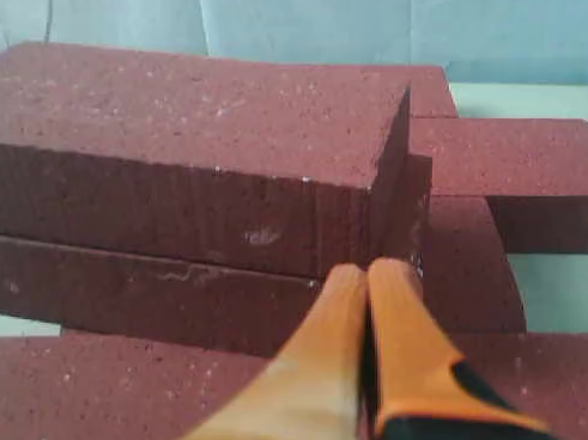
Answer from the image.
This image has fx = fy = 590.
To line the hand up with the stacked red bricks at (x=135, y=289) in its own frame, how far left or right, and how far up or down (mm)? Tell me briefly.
Move the gripper 107 millimetres left and 83 millimetres down.
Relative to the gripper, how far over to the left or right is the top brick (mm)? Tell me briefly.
It comes to 81 millimetres left.
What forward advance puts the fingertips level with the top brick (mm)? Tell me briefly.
The top brick: 166 millimetres.
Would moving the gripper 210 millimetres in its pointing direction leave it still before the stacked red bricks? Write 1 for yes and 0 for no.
0
